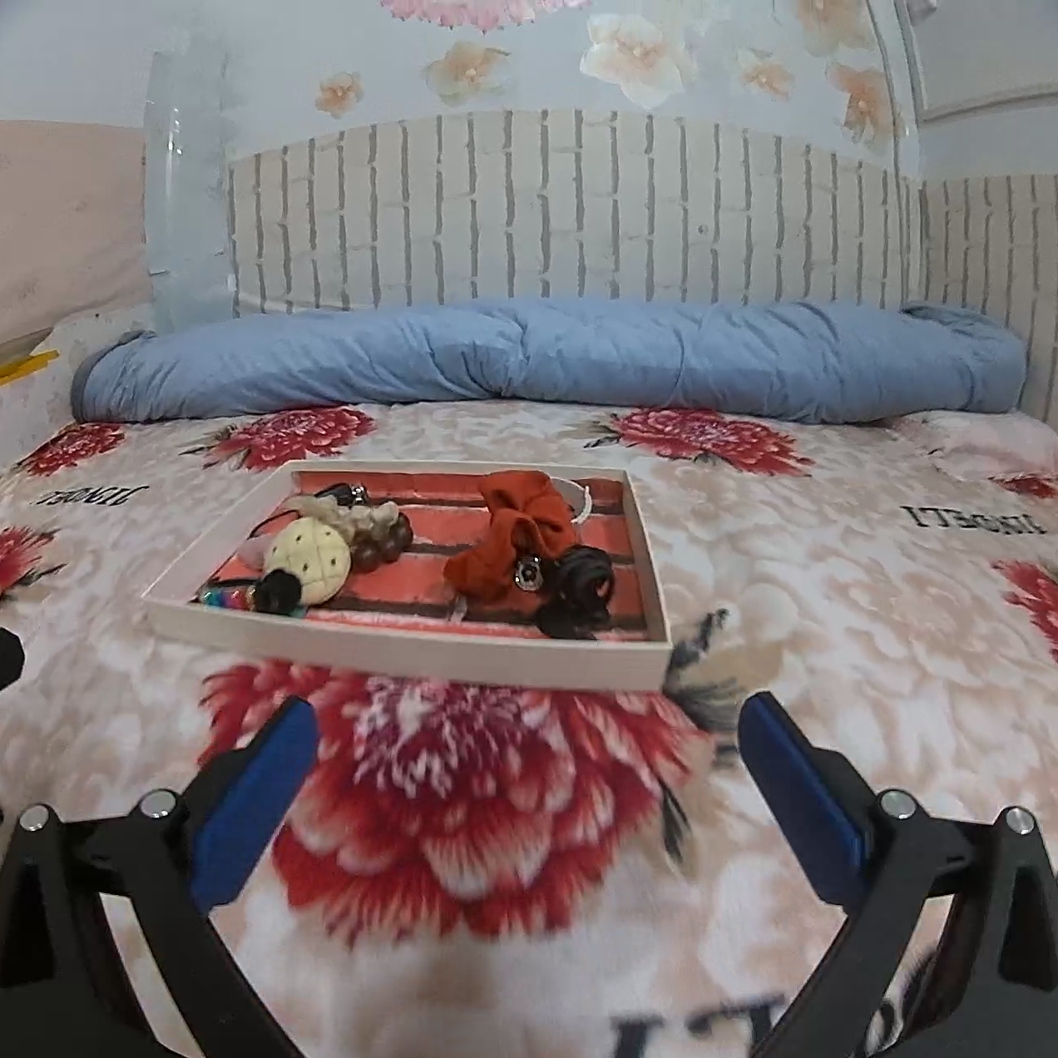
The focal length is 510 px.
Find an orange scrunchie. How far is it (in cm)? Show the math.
Position in the image: (531, 516)
Edge pixels: (444, 572), (557, 491)
Span in pixels = √((557 - 444)² + (572 - 491)²) = 139 px
True span ≈ 8.8 cm
Depth = focal length × true span / span in pixels = 510 × 8.8 / 139 = 32.3 cm
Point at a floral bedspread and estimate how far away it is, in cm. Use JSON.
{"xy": [586, 899], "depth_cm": 16.5}
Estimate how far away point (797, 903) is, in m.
0.149
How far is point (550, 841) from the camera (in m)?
0.190
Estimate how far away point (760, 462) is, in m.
0.558
